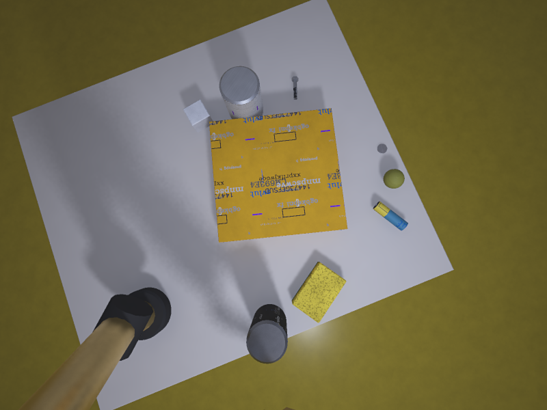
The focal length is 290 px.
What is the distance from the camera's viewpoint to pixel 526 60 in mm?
1566

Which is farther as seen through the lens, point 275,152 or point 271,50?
point 271,50

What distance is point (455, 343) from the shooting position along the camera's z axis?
141.0 centimetres

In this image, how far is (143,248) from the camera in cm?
59.5

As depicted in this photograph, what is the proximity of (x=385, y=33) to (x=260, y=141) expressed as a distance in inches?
58.77

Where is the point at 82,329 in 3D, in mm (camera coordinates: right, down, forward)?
(-388, 253, 579)

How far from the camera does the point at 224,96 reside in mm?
513

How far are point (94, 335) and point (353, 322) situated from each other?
129.7cm

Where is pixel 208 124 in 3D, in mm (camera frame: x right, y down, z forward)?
(-139, -173, 608)

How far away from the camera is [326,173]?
55.0 cm

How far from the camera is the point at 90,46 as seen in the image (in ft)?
5.413

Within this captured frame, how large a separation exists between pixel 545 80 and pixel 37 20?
2.900 metres

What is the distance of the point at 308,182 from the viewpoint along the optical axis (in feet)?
1.800

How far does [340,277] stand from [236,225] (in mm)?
224

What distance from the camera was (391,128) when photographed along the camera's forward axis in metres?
1.544

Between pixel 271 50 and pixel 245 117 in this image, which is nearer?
pixel 245 117

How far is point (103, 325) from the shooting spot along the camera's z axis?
419 millimetres

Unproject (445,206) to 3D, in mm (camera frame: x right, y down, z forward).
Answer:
(897, 5, 1488)

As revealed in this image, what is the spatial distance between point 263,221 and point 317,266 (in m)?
0.138

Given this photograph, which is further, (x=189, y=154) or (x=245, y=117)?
(x=189, y=154)

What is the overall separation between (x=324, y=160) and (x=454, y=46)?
5.219 ft
